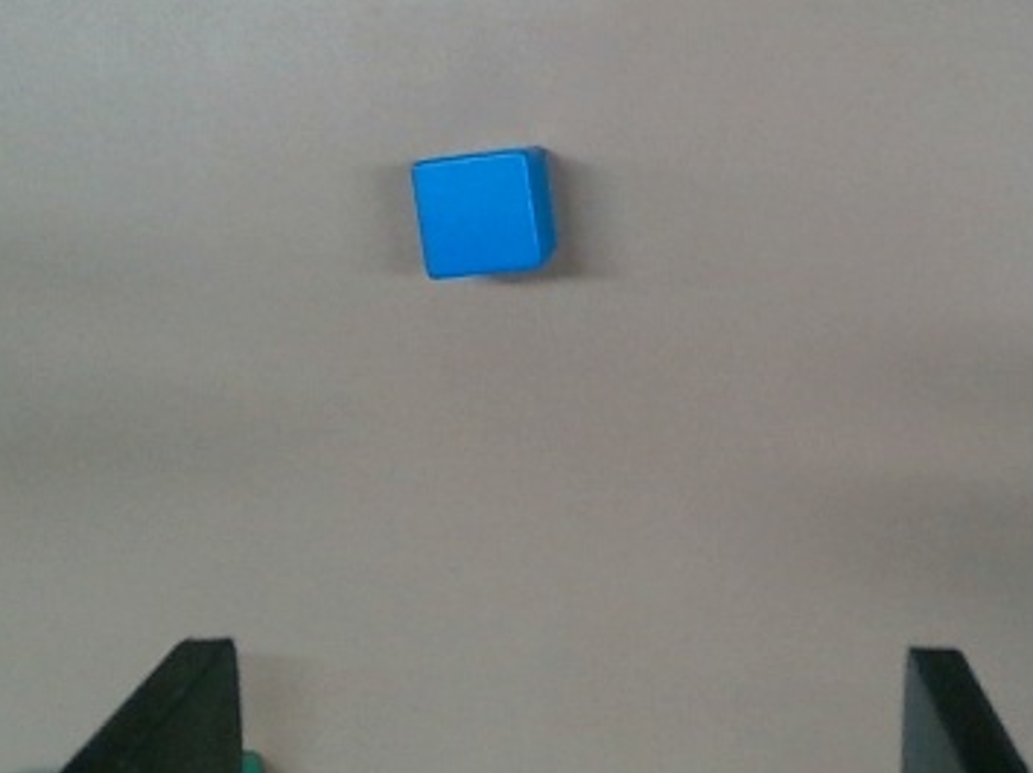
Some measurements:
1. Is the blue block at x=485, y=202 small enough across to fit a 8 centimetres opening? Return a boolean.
True
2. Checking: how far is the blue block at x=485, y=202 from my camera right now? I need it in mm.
Roughly 458 millimetres.
